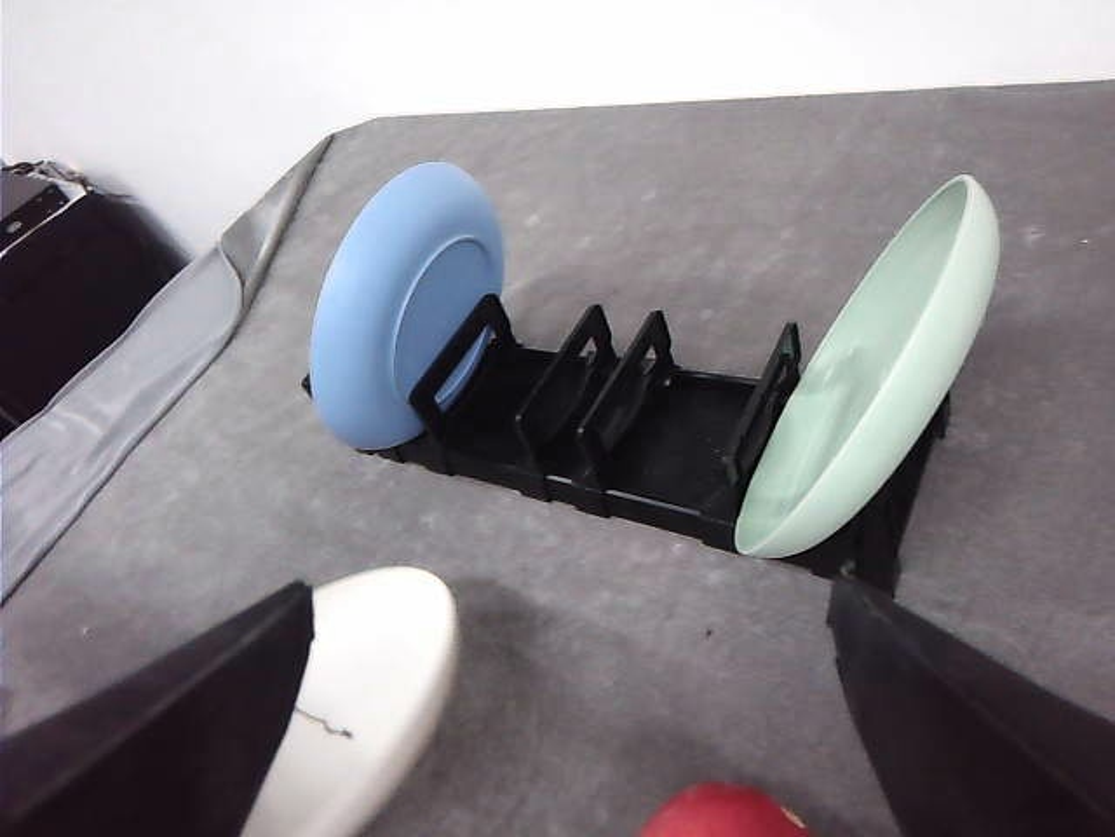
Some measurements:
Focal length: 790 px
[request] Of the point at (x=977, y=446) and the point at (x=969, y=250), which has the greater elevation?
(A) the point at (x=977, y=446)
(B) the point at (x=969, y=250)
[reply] B
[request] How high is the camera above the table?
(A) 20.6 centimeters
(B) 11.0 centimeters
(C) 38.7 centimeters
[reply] C
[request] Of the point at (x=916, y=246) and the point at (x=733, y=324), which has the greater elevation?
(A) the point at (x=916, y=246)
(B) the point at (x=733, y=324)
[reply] A
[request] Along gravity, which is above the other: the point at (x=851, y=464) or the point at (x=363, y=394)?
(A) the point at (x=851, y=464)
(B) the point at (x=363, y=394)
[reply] A
